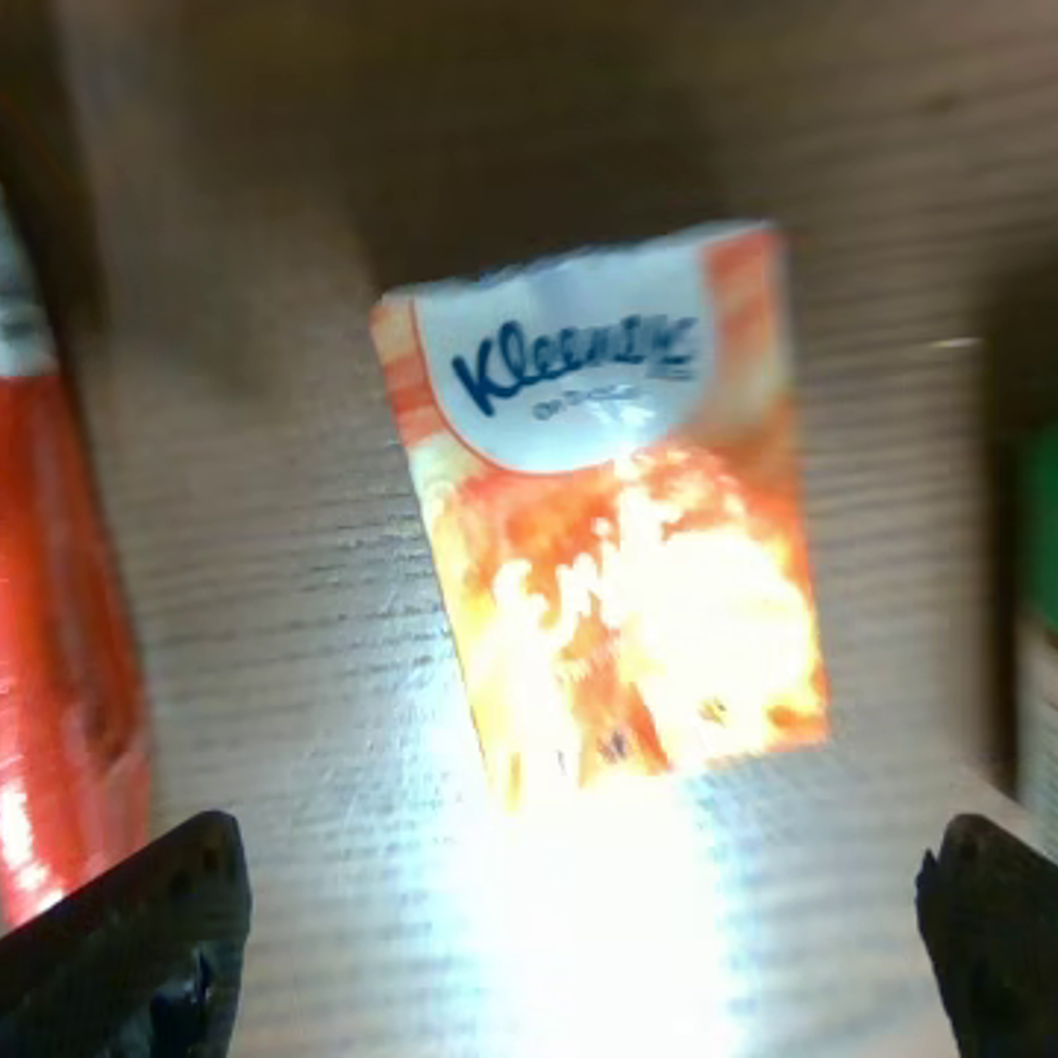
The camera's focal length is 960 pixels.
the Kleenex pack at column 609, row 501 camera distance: 0.116m
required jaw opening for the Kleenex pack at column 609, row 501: 0.046m
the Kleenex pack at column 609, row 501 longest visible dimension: 0.070m
